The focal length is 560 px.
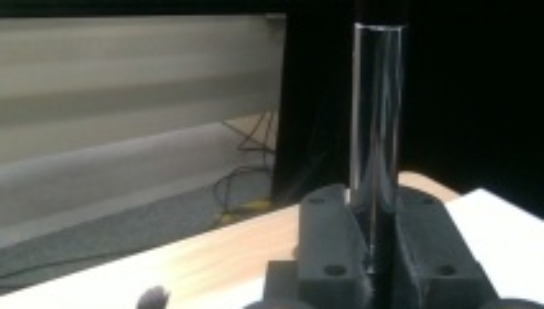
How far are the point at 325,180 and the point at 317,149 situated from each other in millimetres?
121

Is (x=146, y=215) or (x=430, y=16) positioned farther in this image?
(x=146, y=215)

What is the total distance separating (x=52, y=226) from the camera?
1.652m

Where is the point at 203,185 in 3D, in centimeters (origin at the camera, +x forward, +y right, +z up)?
(200.4, -24.2, -11.2)

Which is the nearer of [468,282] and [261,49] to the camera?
[468,282]

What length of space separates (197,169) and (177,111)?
1.172ft

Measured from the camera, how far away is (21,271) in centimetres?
146.9

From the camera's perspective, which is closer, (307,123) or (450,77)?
(450,77)

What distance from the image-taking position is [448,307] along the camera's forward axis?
2.88 inches

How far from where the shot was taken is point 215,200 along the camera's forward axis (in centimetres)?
192.9

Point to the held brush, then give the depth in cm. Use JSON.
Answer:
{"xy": [376, 108], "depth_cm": 8.8}

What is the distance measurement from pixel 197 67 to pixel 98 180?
491 millimetres

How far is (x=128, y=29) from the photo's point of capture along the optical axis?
1.516 metres

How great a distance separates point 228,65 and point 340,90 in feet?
1.440

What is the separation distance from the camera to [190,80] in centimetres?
171.5

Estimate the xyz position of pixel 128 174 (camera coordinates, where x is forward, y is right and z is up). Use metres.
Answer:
(1.888, -0.472, -0.071)

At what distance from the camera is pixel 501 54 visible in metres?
1.260

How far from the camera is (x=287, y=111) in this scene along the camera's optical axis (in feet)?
4.821
